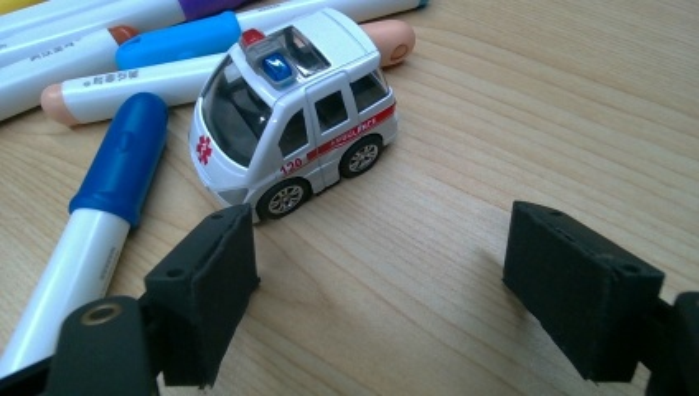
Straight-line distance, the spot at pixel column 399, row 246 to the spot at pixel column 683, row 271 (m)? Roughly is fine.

0.08 m.

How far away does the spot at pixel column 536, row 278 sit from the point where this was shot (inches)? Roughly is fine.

3 in.

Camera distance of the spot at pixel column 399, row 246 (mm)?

109 mm.

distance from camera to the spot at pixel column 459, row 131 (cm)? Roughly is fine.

13 cm.

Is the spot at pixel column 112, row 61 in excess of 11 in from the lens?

No.

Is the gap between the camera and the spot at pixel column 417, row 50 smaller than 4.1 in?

No.

